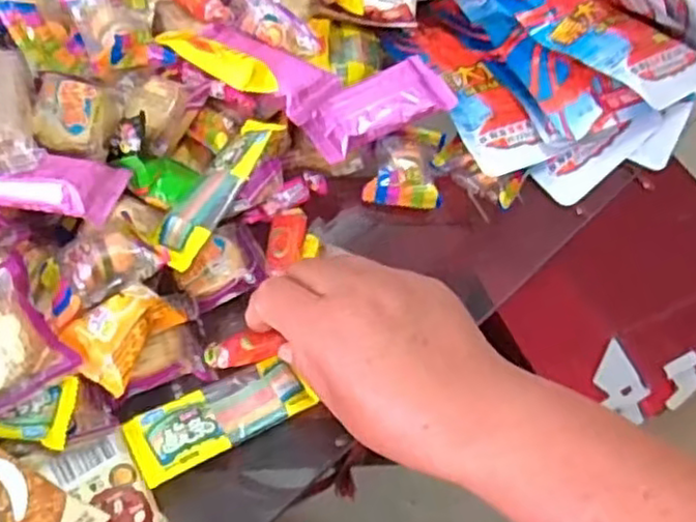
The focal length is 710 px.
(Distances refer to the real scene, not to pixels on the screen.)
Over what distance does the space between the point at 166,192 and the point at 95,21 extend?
0.109 m

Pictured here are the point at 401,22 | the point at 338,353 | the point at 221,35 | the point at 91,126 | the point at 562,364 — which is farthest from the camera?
the point at 562,364

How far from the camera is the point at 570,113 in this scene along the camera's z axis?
453 millimetres

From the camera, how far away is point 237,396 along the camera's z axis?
0.382 meters

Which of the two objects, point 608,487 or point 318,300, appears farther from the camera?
point 318,300

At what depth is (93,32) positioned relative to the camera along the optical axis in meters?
0.407

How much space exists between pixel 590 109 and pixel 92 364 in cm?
33.1

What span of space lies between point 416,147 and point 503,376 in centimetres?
19.1

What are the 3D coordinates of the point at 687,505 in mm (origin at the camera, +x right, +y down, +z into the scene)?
(136, 98, 286)

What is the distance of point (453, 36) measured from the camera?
0.515 meters

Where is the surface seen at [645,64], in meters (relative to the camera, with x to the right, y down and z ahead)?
(0.184, -0.121, 0.440)

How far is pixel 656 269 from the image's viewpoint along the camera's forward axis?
0.910 metres

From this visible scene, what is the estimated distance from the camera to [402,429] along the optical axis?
318mm

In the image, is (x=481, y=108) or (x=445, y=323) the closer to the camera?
(x=445, y=323)

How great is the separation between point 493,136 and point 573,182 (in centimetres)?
6.4

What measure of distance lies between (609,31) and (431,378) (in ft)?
0.901

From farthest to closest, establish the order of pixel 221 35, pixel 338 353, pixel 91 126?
pixel 221 35 → pixel 91 126 → pixel 338 353

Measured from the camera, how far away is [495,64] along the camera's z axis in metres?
0.493

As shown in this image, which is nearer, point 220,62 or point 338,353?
point 338,353

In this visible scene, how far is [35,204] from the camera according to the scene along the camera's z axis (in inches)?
13.97

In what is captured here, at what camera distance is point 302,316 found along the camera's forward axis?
0.338 m

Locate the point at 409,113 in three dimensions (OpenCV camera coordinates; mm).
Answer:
(39, -93, 449)

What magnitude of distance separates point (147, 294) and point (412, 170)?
0.183m
